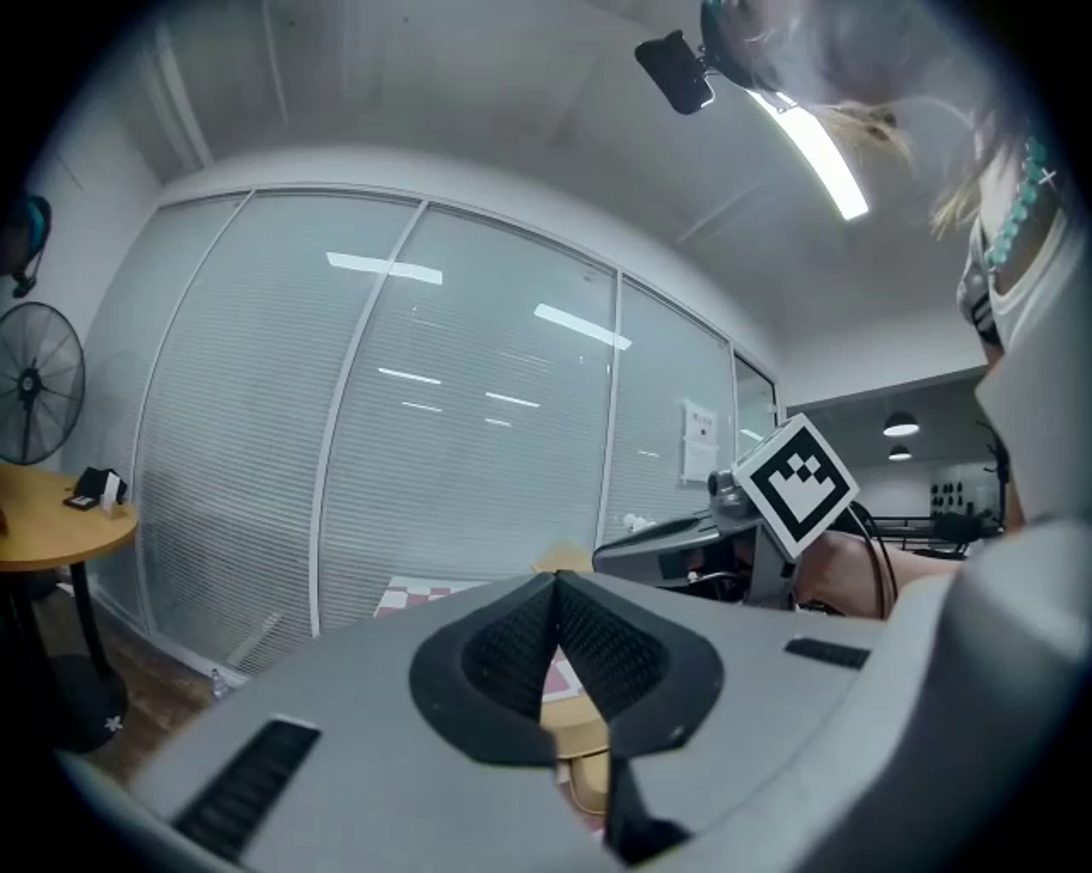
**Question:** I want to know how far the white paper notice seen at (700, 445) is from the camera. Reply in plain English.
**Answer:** About 138.5 cm from the camera.

